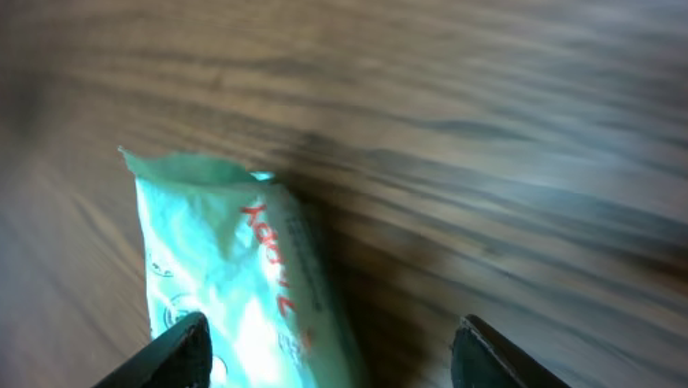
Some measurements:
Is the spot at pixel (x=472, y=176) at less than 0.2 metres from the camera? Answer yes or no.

Yes.

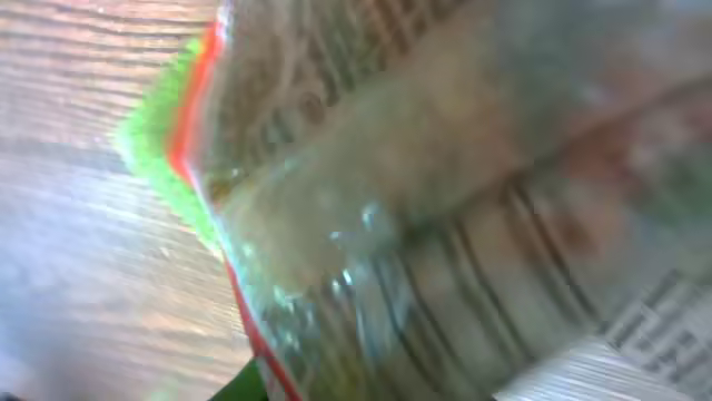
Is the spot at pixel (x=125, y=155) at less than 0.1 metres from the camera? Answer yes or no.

No.

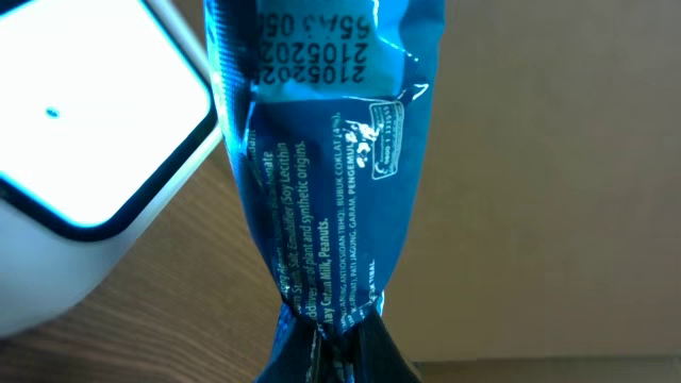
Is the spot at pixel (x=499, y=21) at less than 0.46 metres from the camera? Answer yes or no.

Yes.

